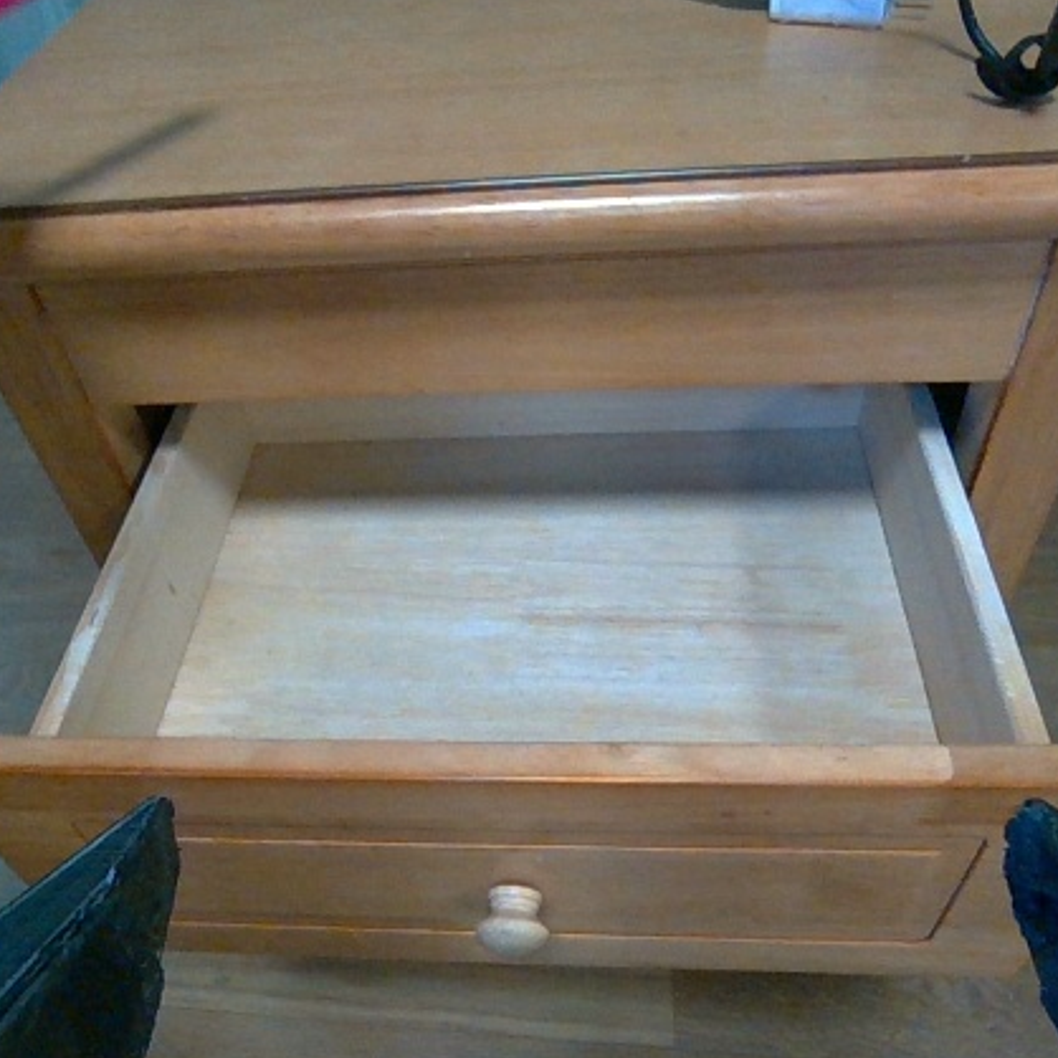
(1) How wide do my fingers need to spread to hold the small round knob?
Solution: 2 cm
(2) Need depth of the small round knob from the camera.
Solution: 33 cm
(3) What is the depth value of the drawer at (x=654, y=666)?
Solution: 44 cm
